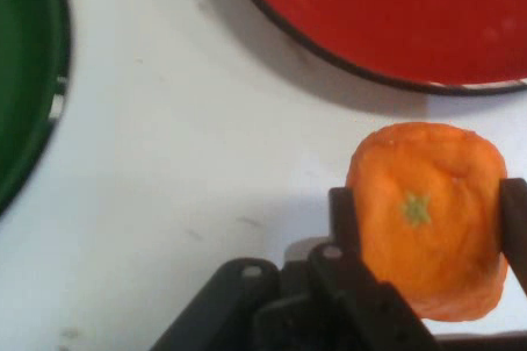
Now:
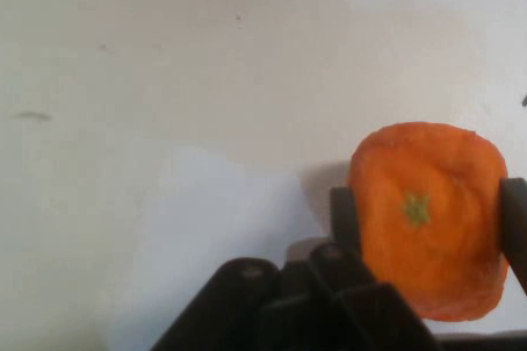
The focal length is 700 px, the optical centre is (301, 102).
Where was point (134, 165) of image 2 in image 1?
hidden
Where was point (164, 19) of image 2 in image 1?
hidden
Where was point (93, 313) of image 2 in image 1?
out of view
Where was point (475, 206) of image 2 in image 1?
moved
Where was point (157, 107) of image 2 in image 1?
hidden
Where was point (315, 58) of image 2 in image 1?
hidden
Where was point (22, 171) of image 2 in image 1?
hidden
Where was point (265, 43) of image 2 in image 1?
hidden
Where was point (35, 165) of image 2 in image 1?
hidden
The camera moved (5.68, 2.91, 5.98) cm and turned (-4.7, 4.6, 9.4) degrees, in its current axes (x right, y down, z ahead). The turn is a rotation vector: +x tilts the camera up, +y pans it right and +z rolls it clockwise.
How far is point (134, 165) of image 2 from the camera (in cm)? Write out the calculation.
Same point in image 1: hidden, so can't triangulate
Depth ≈ 26.0 cm
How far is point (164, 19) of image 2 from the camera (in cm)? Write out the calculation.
Same point in image 1: hidden, so can't triangulate
Depth ≈ 27.1 cm
